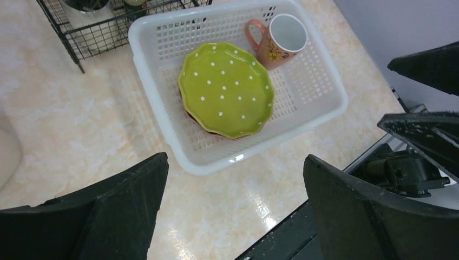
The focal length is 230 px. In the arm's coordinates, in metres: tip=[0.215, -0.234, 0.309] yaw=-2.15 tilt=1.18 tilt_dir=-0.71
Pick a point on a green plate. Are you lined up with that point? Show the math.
Green plate: at (227, 91)
Where the gripper would land, going straight down: (184, 186)
Offset right in the image ~ 0.068 m
Offset up in the image ~ 0.181 m
Image right, in the arm's axes = (cos(yaw), sin(yaw)) = (cos(-2.15), sin(-2.15)) = (-0.547, -0.837)
Image up, in the arm's axes = (-sin(yaw), cos(yaw)) = (0.837, -0.547)
Move = offset right * image right + offset up * image up = 0.068 * (-0.547, -0.837) + 0.181 * (0.837, -0.547) = (0.114, -0.156) m
Goal = tip + move = (0.215, -0.234) + (0.114, -0.156) = (0.329, -0.390) m
Distance to move = sqrt(0.114**2 + (-0.156)**2) = 0.193 m
Lined up (within 0.02 m)? 0.193 >= 0.02, so no
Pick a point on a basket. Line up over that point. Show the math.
Basket: at (166, 35)
Where the gripper would land, going straight down: (184, 186)
Offset right in the image ~ -0.054 m
Offset up in the image ~ 0.249 m
Image right, in the arm's axes = (cos(yaw), sin(yaw)) = (cos(-2.15), sin(-2.15)) = (-0.547, -0.837)
Image up, in the arm's axes = (-sin(yaw), cos(yaw)) = (0.837, -0.547)
Move = offset right * image right + offset up * image up = -0.054 * (-0.547, -0.837) + 0.249 * (0.837, -0.547) = (0.238, -0.091) m
Goal = tip + move = (0.215, -0.234) + (0.238, -0.091) = (0.453, -0.325) m
Distance to move = sqrt(0.238**2 + (-0.091)**2) = 0.255 m
Lined up already (within 0.02 m)? 0.255 >= 0.02, so no
